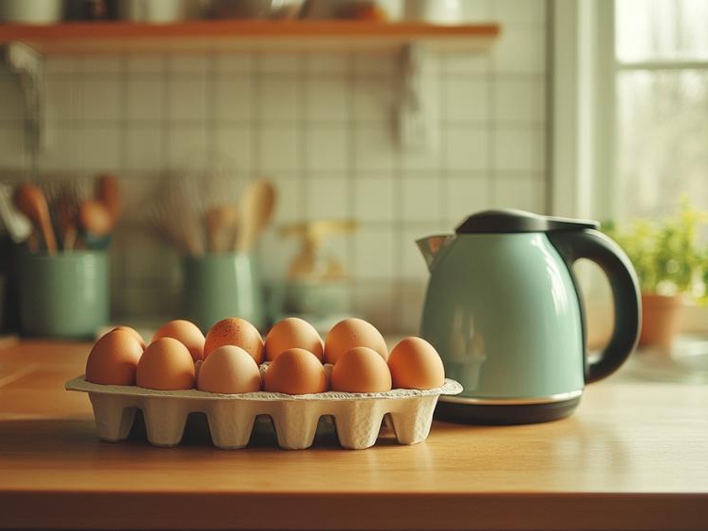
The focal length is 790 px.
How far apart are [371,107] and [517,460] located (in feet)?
4.06

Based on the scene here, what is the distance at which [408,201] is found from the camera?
5.94 feet

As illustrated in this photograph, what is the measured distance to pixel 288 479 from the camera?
616mm

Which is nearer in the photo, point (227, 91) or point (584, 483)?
point (584, 483)

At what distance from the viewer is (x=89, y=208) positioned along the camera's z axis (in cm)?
162

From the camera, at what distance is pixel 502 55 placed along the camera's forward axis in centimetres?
179

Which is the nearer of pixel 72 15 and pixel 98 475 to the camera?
pixel 98 475

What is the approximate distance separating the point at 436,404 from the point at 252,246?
1.06 metres

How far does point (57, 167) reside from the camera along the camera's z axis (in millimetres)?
1806

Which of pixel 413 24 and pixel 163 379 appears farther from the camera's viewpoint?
pixel 413 24

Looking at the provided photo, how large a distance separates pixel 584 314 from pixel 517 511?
32 centimetres

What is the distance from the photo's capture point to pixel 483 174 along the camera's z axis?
5.92 ft

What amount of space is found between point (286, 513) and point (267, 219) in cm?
120

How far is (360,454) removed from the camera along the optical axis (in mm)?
694

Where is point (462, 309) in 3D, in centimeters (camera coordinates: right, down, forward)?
(11, 5, 81)

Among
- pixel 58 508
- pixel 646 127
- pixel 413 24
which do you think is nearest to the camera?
pixel 58 508

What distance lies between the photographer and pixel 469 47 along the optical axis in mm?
1682

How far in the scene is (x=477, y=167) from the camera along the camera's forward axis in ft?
5.91

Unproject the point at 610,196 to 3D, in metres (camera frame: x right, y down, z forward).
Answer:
(0.61, -0.16, 1.88)

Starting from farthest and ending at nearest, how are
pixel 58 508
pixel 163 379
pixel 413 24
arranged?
pixel 413 24, pixel 163 379, pixel 58 508

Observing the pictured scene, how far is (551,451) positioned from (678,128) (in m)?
1.43

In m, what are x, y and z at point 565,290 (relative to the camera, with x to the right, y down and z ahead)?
(0.22, 0.03, 0.82)

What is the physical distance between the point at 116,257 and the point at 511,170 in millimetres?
932
